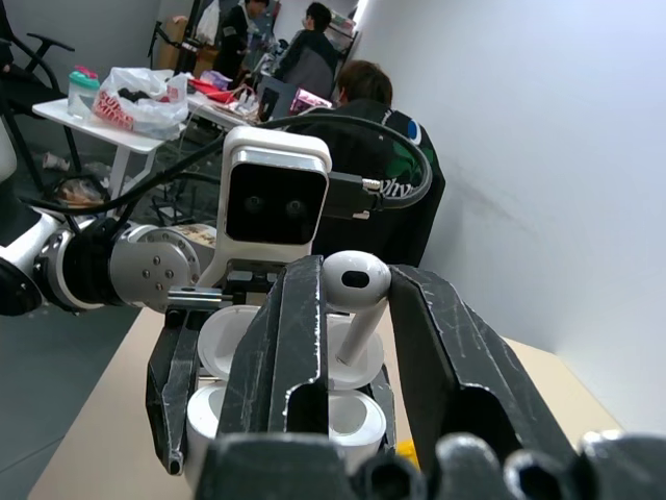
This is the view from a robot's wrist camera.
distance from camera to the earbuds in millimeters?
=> ~97 mm.
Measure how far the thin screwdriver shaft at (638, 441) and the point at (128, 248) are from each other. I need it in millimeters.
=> This image doesn't seem to have a thin screwdriver shaft in it.
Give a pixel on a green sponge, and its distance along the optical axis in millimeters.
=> There isn't a green sponge in this view.
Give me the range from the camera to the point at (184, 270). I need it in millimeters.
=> ~263 mm.
